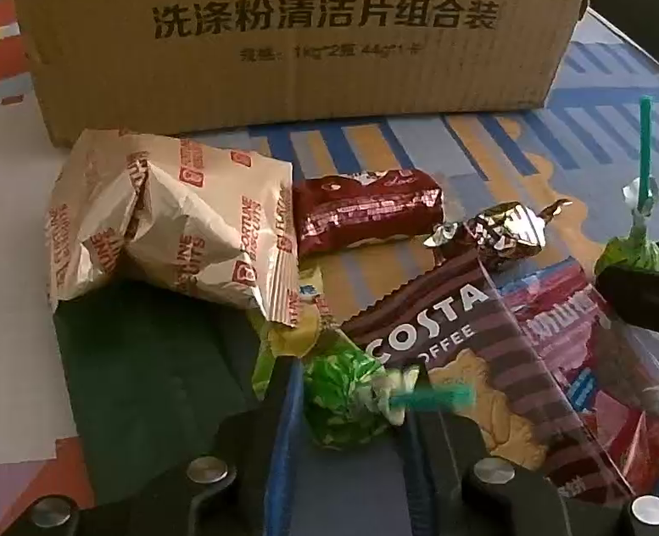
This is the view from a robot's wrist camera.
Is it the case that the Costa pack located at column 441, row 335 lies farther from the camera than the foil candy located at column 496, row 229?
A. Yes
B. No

B.

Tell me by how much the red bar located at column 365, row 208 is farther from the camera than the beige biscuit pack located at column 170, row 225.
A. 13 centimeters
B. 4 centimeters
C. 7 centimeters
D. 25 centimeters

B.

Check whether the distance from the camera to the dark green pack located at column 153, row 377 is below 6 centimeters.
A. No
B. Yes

A.

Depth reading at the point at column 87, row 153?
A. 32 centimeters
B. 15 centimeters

B.

